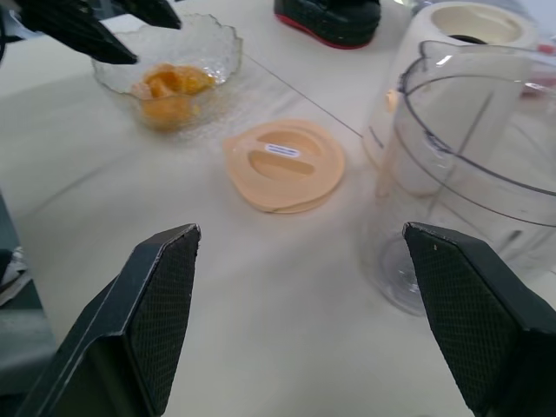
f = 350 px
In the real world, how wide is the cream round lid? approximately 12.8 cm
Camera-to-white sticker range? approximately 37.8 cm
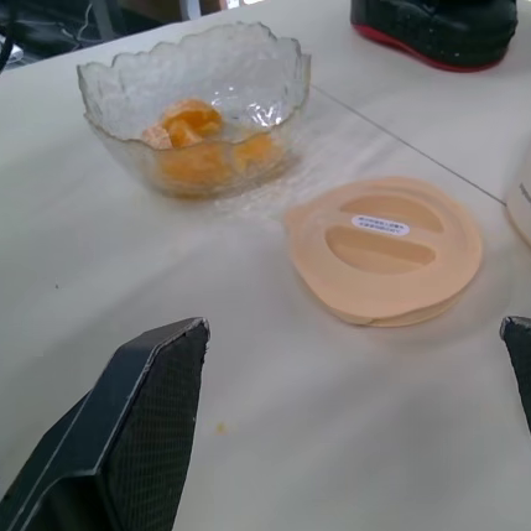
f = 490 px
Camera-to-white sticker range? approximately 33.2 cm
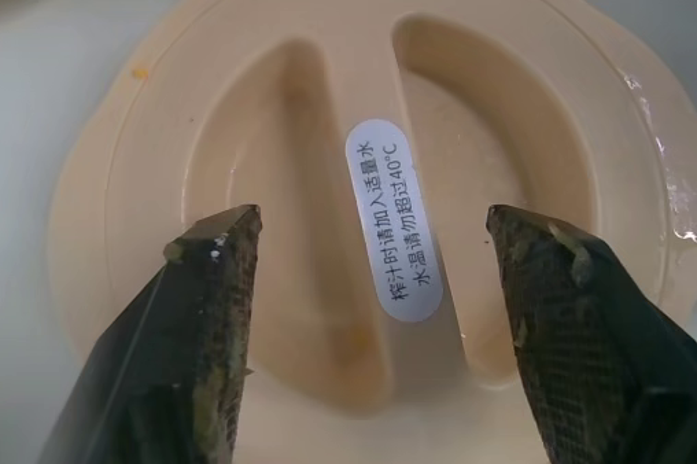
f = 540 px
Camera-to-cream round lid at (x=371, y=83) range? approximately 11.2 cm
